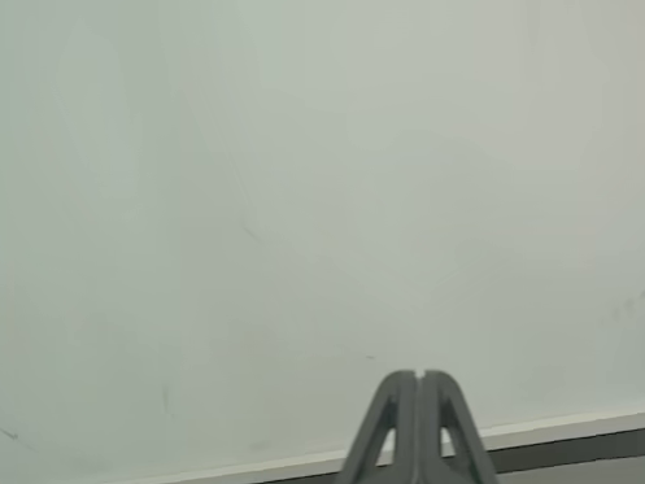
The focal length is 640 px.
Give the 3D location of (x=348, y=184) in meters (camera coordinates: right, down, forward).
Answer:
(0.025, -0.054, 0.630)

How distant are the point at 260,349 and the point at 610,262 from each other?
0.398 metres

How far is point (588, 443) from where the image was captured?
26.26 inches

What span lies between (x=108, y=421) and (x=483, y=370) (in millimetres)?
501

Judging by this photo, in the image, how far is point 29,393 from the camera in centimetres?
87.3

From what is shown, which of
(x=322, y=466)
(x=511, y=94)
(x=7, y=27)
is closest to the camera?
(x=511, y=94)

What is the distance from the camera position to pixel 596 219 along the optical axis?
0.573 m

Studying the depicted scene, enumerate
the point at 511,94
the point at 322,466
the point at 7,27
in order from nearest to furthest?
1. the point at 511,94
2. the point at 7,27
3. the point at 322,466

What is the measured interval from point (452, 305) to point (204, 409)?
0.354 metres

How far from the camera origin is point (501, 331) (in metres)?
0.648

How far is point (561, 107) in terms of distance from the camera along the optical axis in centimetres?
54.4

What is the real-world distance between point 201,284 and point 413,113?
0.991 feet

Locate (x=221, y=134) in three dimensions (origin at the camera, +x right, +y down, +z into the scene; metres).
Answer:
(-0.093, -0.099, 0.645)

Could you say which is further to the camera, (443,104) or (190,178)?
(190,178)

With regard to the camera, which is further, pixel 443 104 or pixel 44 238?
pixel 44 238

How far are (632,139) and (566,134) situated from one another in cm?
5.7

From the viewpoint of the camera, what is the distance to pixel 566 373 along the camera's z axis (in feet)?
2.122

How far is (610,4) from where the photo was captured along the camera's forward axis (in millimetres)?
503

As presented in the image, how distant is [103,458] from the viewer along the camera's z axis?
2.939ft

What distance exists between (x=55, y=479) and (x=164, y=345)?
13.45 inches

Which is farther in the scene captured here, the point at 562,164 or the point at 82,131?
the point at 82,131

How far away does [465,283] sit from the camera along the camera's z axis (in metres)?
0.637

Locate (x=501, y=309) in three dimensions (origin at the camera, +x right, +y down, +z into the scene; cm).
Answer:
(18.2, 6.7, 63.8)
